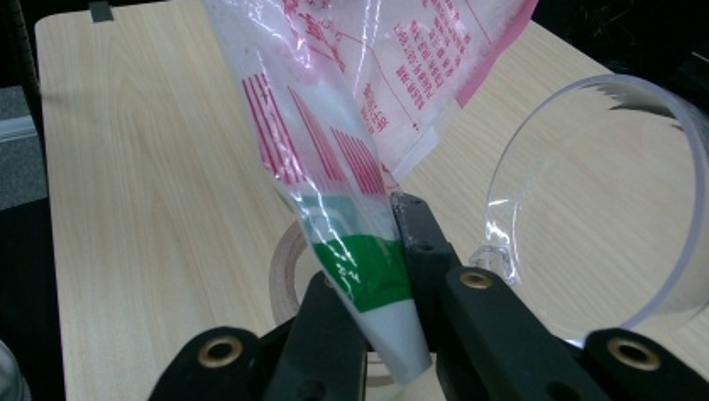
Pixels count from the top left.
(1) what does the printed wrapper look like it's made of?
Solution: it looks like thin, flexible plastic film.
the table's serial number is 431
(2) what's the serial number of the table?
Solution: the table's serial number is 431.
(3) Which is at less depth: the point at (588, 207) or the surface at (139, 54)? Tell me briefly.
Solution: The point at (588, 207) is nearer the lens.
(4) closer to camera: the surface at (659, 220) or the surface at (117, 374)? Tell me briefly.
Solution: the surface at (117, 374)
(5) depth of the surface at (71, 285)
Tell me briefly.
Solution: 229 mm or so.
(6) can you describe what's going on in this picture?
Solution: a black gripper is holding a crinkly plastic bag or wrapper with pink and green printing over a light wood-look table. a clear round container sits on the right, and a ring-shaped item is partly hidden behind the gripper. the area around the table is mostly dark.
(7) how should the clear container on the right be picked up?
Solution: gently, by its rim or side
